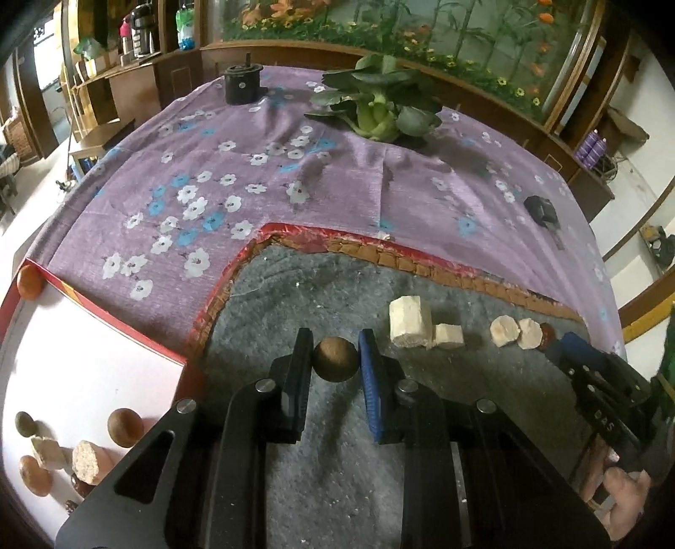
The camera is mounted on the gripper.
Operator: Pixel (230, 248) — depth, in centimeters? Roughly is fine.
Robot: Around 20 centimeters
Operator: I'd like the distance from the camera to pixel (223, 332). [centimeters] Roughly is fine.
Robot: Around 15 centimeters
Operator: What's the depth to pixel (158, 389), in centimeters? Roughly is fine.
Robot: Around 12 centimeters
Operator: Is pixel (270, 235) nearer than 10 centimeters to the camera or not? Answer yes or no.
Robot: No
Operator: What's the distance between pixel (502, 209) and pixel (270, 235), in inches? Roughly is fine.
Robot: Around 11 inches
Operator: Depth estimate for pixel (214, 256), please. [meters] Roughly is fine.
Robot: Around 0.19 meters
